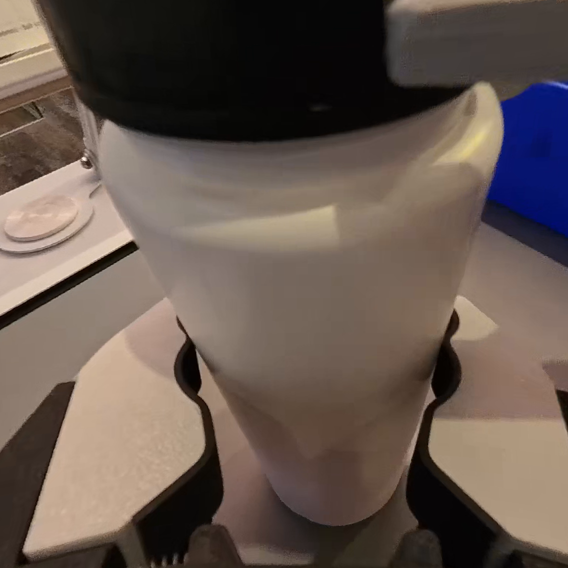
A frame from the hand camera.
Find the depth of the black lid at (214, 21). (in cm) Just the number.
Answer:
4.2
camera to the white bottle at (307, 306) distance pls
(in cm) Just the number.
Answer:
6.4
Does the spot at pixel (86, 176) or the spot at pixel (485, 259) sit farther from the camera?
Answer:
spot at pixel (86, 176)
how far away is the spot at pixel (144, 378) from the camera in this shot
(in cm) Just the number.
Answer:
9.1
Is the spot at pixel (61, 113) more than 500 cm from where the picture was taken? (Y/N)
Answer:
N
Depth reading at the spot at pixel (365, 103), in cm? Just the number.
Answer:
4.7
